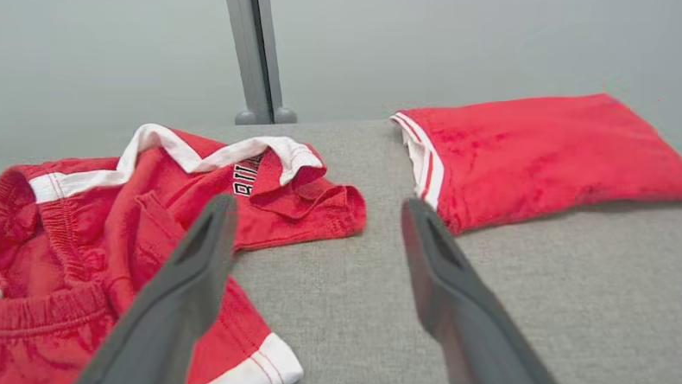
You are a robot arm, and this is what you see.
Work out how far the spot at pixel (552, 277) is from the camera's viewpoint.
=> 0.262 m
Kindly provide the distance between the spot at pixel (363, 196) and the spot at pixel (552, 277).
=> 0.137 m
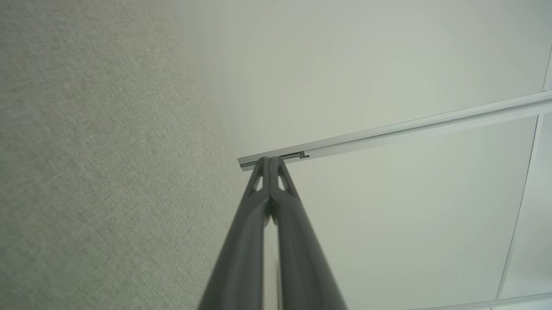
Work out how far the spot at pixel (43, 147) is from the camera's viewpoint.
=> 0.128 m
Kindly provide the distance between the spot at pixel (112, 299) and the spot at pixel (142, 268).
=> 0.028 m
